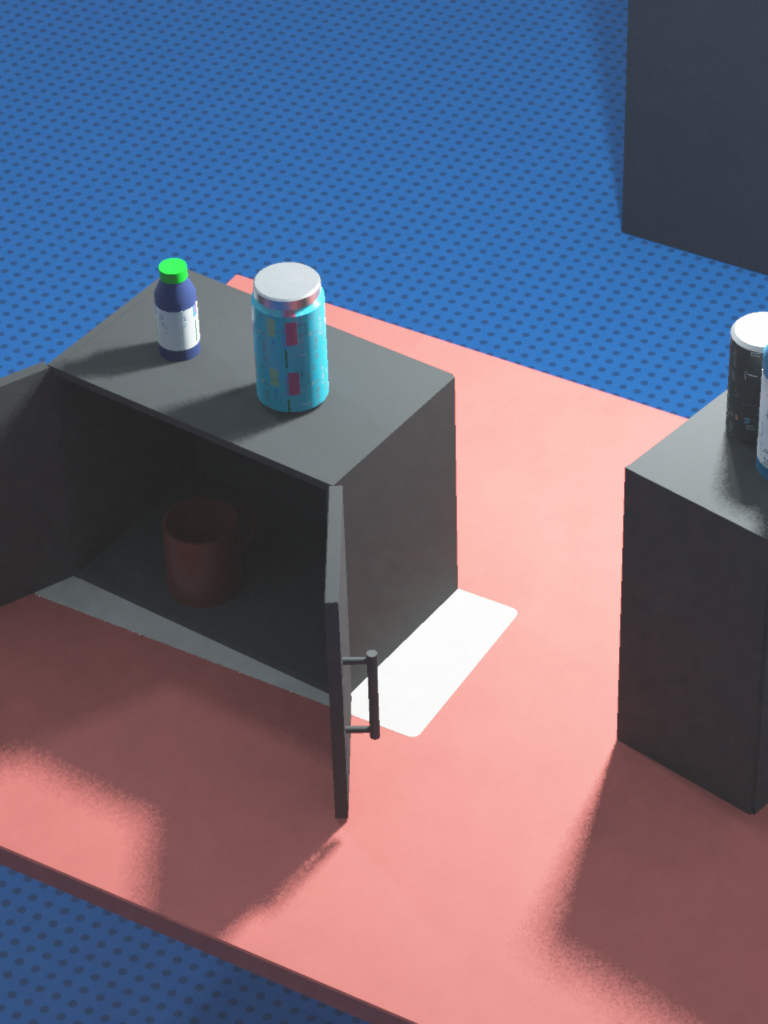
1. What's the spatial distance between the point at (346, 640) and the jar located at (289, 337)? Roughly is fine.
Roughly 0.3 m.
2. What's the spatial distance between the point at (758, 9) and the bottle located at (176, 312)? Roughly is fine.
Roughly 1.8 m.
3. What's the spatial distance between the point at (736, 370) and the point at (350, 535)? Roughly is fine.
Roughly 0.5 m.
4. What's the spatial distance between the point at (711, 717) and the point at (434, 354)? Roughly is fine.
Roughly 0.8 m.
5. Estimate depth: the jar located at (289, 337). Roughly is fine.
Around 3.2 m.
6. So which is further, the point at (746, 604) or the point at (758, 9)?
The point at (758, 9) is further away.
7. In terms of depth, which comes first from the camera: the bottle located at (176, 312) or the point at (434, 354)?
It looks like the bottle located at (176, 312) is nearer.
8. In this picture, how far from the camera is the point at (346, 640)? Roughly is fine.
About 3.2 m.
